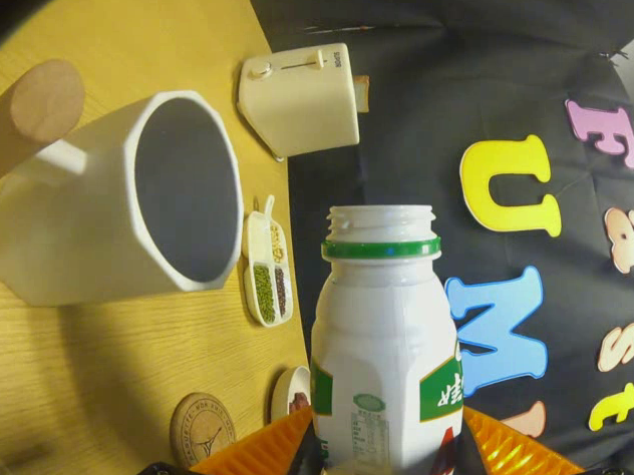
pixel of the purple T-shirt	Not in view
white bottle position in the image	(384,358)
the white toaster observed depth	0.462 metres
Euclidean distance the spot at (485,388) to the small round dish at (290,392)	0.652 metres
